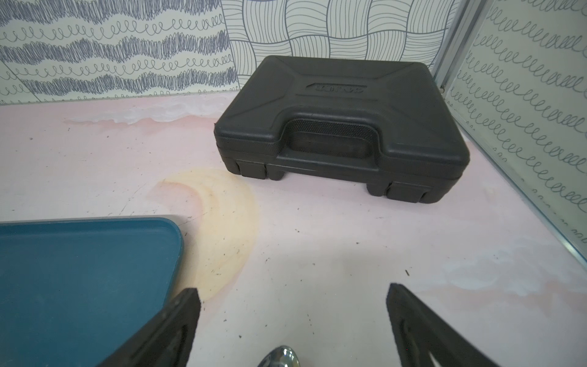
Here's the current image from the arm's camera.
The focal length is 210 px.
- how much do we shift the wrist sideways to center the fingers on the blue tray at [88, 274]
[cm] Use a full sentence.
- To line the gripper up with the blue tray at [88, 274], it needs to move 17.6 cm left.
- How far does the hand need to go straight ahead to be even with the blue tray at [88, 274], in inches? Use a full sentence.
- Moving straight along its axis, the tool tip reaches the level of the blue tray at [88, 274] after 2.4 in.
